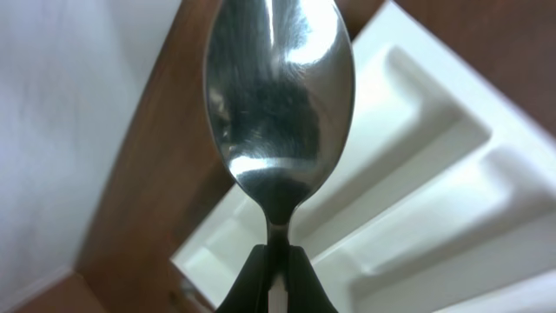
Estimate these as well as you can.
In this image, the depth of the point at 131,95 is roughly 0.399 metres.
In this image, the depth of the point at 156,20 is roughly 0.326 metres.
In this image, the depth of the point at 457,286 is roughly 0.254 metres.
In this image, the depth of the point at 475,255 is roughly 0.260 metres.
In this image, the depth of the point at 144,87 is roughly 0.401 metres.
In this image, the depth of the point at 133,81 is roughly 0.381 metres.
